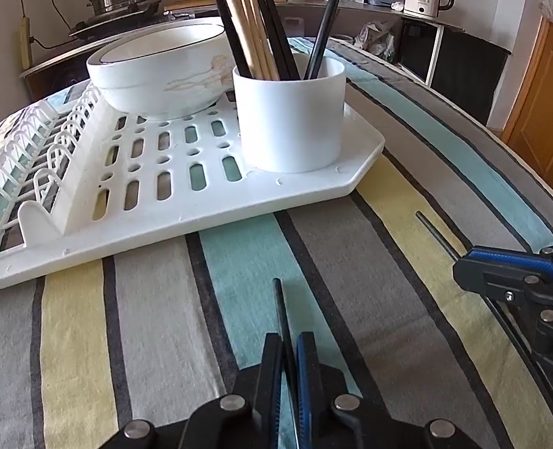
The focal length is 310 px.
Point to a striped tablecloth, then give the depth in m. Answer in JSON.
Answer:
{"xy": [151, 318], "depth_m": 0.132}

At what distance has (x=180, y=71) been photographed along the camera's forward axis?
200 millimetres

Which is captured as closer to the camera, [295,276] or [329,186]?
[295,276]

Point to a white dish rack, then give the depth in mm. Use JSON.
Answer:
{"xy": [171, 198], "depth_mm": 177}

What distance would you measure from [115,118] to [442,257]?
1.022 ft

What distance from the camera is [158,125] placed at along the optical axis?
0.828 feet

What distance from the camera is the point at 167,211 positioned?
16.6 cm

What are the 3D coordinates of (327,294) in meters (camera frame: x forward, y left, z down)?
(0.142, -0.024, 0.033)

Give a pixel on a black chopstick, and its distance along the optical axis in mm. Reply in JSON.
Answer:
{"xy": [286, 324], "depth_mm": 130}

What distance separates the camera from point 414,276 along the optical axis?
0.487 ft

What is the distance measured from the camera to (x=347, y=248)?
161 millimetres

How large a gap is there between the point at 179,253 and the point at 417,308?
125 millimetres

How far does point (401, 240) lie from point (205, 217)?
0.353 feet

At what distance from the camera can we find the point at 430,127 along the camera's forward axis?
265 mm

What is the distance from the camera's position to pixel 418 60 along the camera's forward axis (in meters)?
1.278

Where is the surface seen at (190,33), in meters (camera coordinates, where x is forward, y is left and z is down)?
(0.266, 0.088, -0.199)

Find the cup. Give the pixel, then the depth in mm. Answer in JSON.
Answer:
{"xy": [292, 117], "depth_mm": 159}

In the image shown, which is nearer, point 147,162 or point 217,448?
point 217,448

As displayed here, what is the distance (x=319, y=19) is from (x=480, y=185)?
1.457m

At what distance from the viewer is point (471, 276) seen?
0.424 ft

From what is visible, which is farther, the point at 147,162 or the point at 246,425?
the point at 147,162
